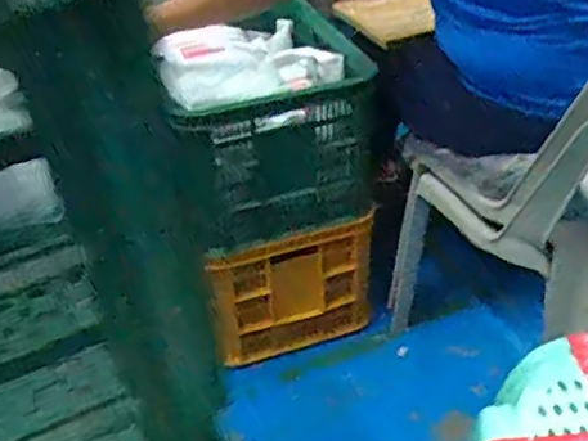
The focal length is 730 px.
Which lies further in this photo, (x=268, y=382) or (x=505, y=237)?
(x=268, y=382)

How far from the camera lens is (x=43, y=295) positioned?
0.264 metres

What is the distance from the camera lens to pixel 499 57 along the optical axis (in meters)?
1.146

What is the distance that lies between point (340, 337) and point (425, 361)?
0.608ft

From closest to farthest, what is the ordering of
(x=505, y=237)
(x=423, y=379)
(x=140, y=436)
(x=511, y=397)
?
1. (x=140, y=436)
2. (x=511, y=397)
3. (x=505, y=237)
4. (x=423, y=379)

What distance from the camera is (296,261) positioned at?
135.0cm

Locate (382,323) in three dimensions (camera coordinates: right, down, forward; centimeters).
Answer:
(18.8, 21.8, 153.9)

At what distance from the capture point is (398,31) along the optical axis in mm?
1252

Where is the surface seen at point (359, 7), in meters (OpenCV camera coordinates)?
(0.117, -0.380, 1.297)

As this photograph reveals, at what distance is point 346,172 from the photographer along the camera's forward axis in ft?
4.290

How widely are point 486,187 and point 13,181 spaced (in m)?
0.947

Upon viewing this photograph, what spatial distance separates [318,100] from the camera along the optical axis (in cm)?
121.5

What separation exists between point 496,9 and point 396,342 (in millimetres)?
728

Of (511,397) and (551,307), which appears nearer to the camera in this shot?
(511,397)

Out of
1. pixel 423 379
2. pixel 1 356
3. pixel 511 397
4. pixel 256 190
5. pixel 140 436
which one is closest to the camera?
pixel 1 356

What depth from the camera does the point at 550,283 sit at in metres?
1.133

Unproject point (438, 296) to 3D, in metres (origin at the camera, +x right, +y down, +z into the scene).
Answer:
(0.296, 0.156, 1.490)

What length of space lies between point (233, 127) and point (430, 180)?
1.256 ft

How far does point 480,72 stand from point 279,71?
355 millimetres

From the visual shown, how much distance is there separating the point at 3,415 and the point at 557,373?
0.649m

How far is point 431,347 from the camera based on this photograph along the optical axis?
1.464 m

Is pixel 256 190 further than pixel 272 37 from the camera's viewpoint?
No

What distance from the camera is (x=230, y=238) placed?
1.283m
